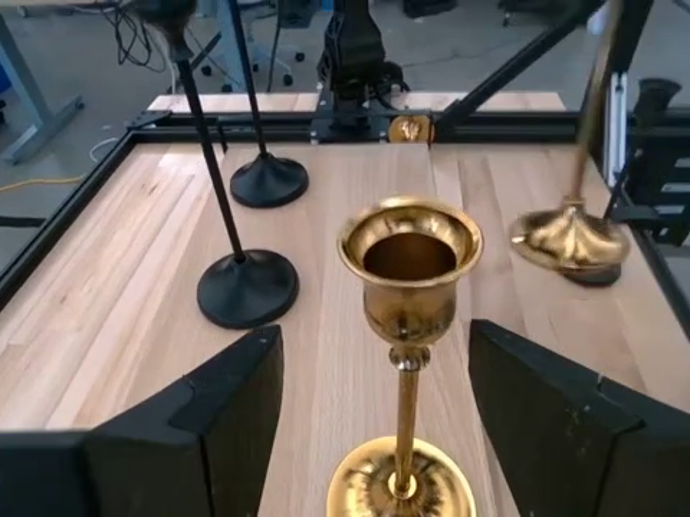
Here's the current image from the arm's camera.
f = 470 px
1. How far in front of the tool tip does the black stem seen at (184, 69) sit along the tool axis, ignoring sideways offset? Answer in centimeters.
13.0
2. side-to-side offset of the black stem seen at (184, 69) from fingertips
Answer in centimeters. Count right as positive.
-8.0
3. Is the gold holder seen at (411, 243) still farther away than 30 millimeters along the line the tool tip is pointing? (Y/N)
N
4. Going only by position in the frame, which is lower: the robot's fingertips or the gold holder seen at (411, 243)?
the robot's fingertips
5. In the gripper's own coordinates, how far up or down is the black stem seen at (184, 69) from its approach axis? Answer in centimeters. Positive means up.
6.6
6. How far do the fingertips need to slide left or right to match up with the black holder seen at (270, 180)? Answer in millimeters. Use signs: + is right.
-68
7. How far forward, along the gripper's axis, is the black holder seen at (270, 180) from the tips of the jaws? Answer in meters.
0.299
